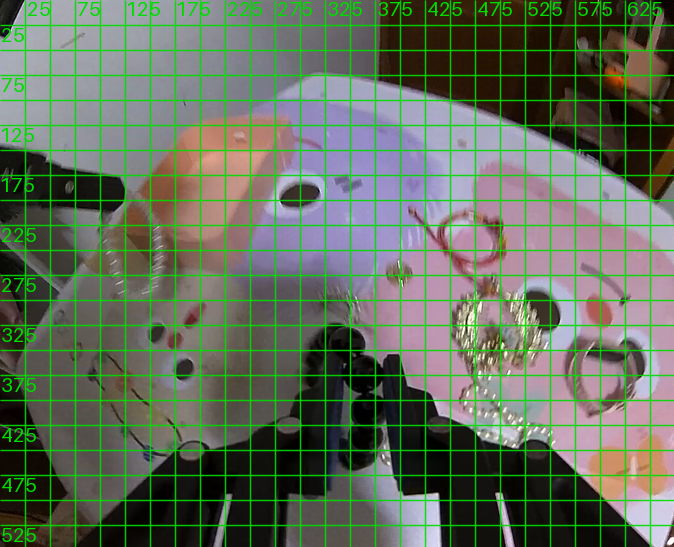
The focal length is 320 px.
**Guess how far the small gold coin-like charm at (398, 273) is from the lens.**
25.1 cm

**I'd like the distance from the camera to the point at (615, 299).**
22.0 cm

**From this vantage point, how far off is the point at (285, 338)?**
22.7 cm

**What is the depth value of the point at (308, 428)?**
8.0 cm

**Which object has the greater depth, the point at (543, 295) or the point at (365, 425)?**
The point at (543, 295)

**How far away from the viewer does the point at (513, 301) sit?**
22.7 cm

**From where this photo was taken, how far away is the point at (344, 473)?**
17.2 cm

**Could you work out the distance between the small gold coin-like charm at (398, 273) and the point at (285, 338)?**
10.2 cm

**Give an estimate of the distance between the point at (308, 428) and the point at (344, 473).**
12.4 cm

